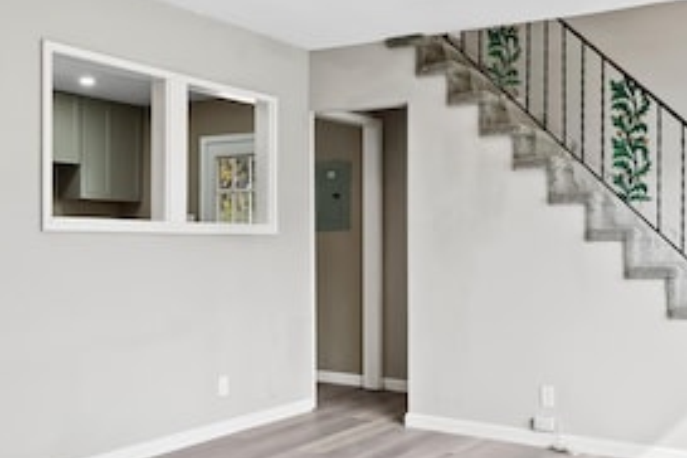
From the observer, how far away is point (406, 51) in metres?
5.63

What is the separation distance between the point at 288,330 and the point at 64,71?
8.25ft

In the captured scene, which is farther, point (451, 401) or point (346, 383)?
point (346, 383)

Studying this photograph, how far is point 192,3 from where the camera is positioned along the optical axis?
4857mm

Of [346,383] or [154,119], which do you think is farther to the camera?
[346,383]

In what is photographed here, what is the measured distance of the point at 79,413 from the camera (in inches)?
168

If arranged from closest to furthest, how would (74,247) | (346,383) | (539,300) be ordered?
(74,247)
(539,300)
(346,383)

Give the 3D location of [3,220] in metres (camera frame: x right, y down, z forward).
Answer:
(-1.58, -0.03, 3.95)

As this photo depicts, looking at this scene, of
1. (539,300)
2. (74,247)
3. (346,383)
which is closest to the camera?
(74,247)

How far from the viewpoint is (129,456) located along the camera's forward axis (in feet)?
14.9

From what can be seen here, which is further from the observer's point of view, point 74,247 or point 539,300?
point 539,300

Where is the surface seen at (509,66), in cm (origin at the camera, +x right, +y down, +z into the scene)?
(119, -115, 598)

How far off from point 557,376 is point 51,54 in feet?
10.9

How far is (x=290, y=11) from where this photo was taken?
496 cm

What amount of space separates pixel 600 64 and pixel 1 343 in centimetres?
420

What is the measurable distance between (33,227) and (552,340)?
118 inches

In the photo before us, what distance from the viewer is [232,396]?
5259mm

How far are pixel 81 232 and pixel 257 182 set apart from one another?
1.62m

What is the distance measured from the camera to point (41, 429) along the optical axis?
4.08m

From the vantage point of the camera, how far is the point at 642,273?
4.69 metres

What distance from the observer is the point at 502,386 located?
17.0 feet

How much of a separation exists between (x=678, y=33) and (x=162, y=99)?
3335 millimetres

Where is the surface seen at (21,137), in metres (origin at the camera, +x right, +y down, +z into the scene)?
(-1.53, -0.43, 4.05)
